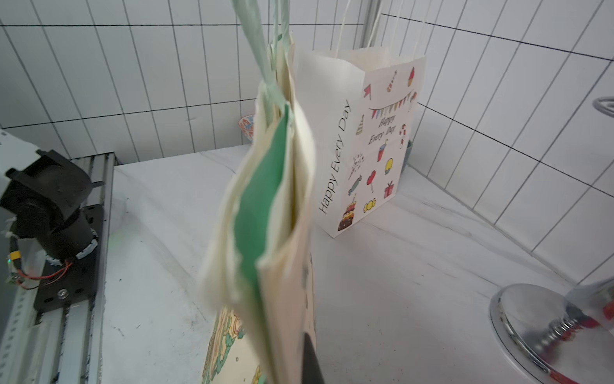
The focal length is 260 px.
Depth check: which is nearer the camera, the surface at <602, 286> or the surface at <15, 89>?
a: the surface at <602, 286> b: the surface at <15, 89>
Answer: a
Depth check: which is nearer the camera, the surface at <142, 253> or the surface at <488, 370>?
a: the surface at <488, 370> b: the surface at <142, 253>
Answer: a
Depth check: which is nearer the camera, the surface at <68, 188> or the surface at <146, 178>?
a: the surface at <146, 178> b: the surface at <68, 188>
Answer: b
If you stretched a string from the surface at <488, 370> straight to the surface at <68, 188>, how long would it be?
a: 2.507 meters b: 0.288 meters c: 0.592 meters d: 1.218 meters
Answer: c
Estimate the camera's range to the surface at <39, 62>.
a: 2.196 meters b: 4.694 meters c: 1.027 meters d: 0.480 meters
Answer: d
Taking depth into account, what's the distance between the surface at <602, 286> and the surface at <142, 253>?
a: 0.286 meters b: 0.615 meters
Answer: b
